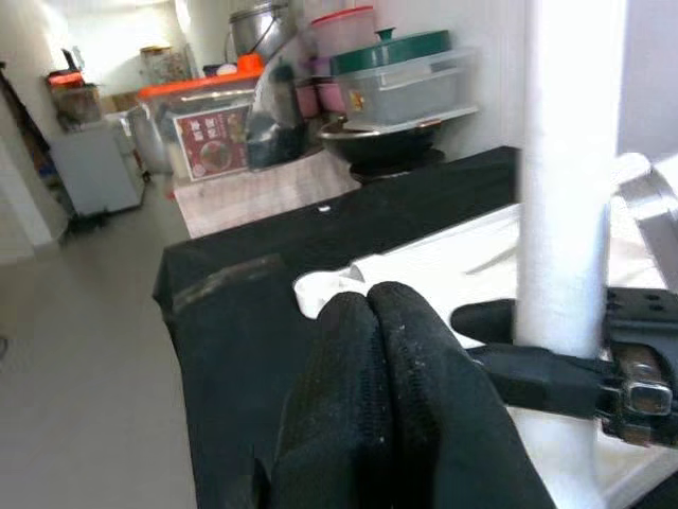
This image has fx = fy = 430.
**Question:** Estimate how far from the lens the surface at <466, 276> is.
A. 1.07m B. 2.32m C. 5.03m D. 0.49m
**Answer:** D

**Question:** Is it the case that the surface at <266, 152> is closer to the camera than the surface at <287, 408>?
A. No B. Yes
**Answer:** A

**Question:** How far back from the lens is the surface at <450, 108>?
A. 0.99m B. 1.84m C. 0.54m
**Answer:** A

